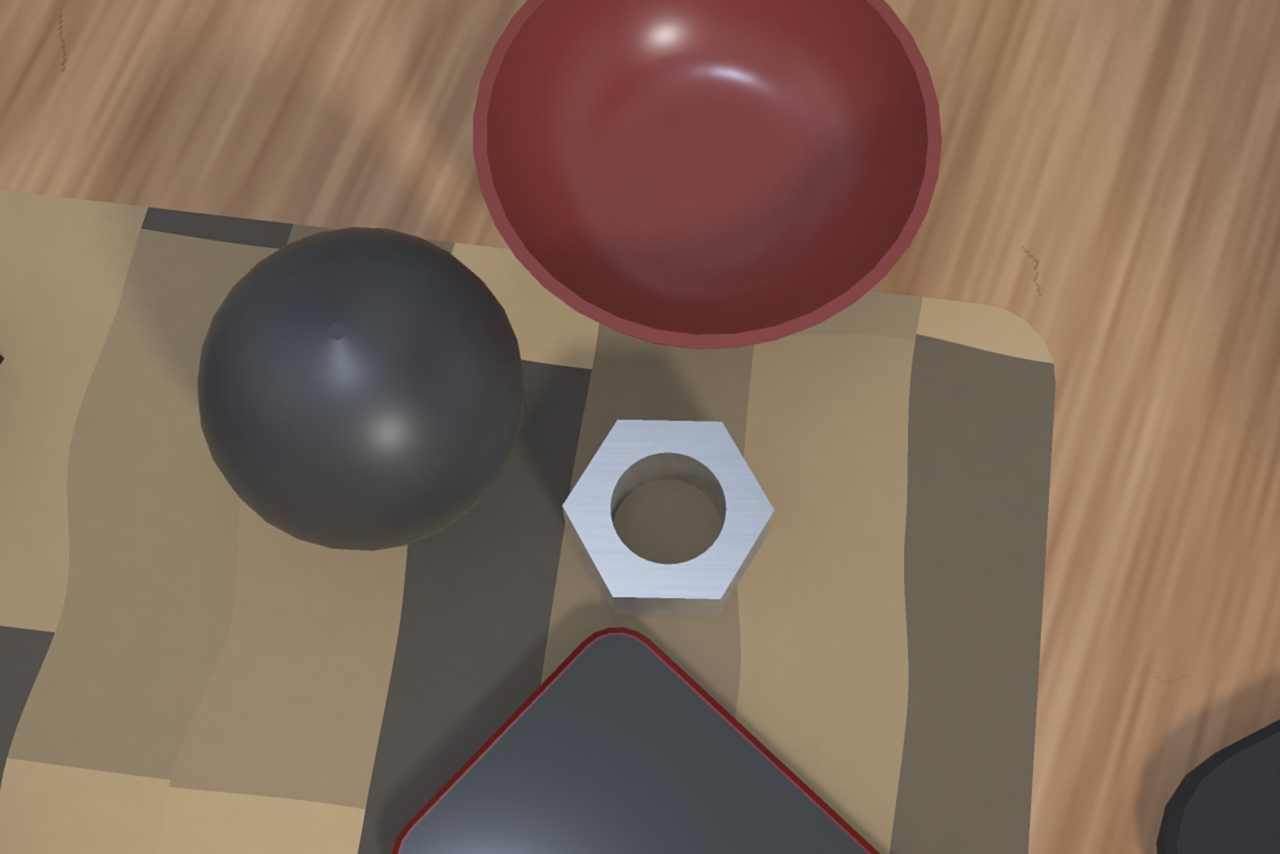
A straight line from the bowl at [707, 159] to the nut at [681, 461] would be 0.078 m long.
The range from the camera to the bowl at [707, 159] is 0.419 m.
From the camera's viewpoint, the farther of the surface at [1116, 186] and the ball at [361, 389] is the surface at [1116, 186].
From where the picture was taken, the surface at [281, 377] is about 0.339 m away.
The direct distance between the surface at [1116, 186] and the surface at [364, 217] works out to 0.176 m.
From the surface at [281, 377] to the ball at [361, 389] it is 0.016 m.
